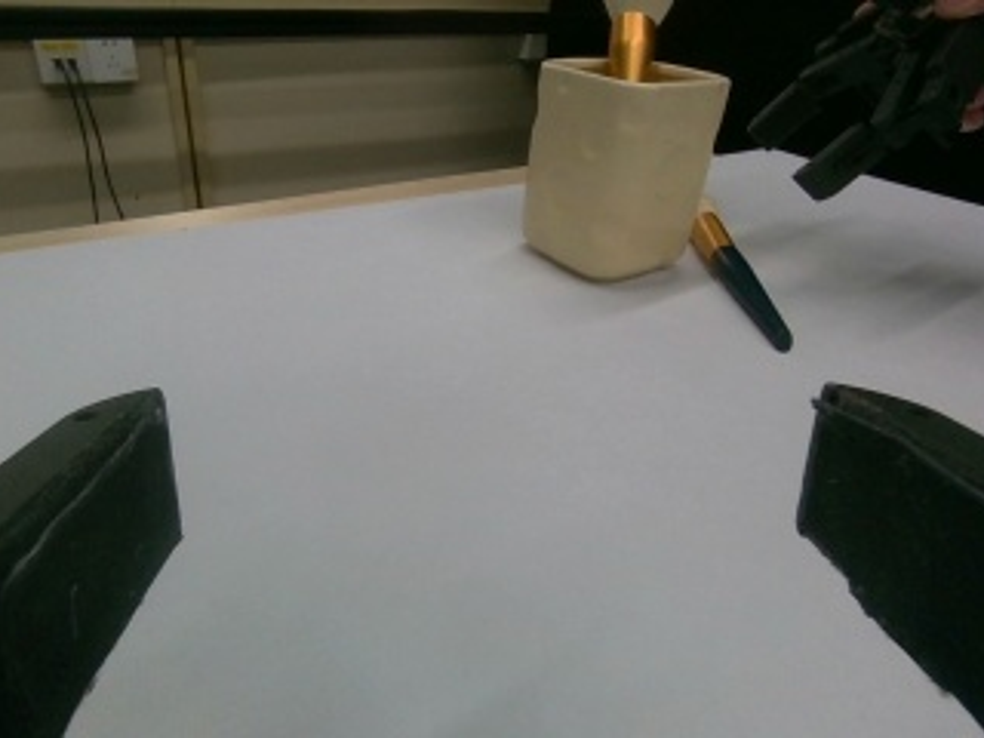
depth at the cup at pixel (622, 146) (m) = 0.339
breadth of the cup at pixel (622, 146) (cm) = 9.5
